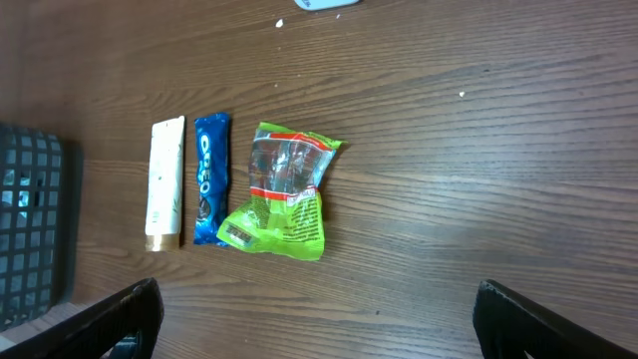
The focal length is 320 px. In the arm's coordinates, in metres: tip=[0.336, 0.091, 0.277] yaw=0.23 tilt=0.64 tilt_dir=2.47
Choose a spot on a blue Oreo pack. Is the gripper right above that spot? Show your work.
Blue Oreo pack: at (211, 126)
Spot straight below the gripper: (426, 224)
Error right in the image ≈ -0.294 m
Error up in the image ≈ 0.130 m
Image right, in the arm's axes = (cos(yaw), sin(yaw)) = (cos(0.23), sin(0.23)) = (0.974, 0.228)
Image up, in the arm's axes = (-sin(yaw), cos(yaw)) = (-0.228, 0.974)
Move = error right * image right + error up * image up = -0.294 * (0.974, 0.228) + 0.130 * (-0.228, 0.974) = (-0.316, 0.060) m
Goal = tip + move = (0.336, 0.091) + (-0.316, 0.060) = (0.020, 0.151) m
Distance to move = sqrt((-0.316)^2 + 0.060^2) = 0.322 m
Lined up (within 0.02 m)? 0.322 >= 0.02, so no
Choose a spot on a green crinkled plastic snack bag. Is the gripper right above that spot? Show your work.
Green crinkled plastic snack bag: at (275, 224)
Spot straight below the gripper: (426, 224)
Error right in the image ≈ -0.169 m
Error up in the image ≈ -0.004 m
Image right, in the arm's axes = (cos(yaw), sin(yaw)) = (cos(0.23), sin(0.23)) = (0.974, 0.228)
Image up, in the arm's axes = (-sin(yaw), cos(yaw)) = (-0.228, 0.974)
Move = error right * image right + error up * image up = -0.169 * (0.974, 0.228) + (-0.004) * (-0.228, 0.974) = (-0.164, -0.042) m
Goal = tip + move = (0.336, 0.091) + (-0.164, -0.042) = (0.172, 0.049) m
Distance to move = sqrt((-0.164)^2 + (-0.042)^2) = 0.169 m
Lined up (within 0.02 m)? 0.169 >= 0.02, so no
